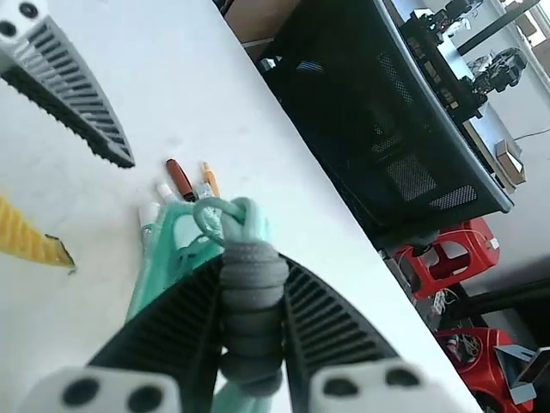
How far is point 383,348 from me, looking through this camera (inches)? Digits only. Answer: 3.6
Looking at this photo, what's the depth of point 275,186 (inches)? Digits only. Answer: 19.3
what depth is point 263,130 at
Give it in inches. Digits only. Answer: 20.6
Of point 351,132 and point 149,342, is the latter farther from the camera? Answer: no
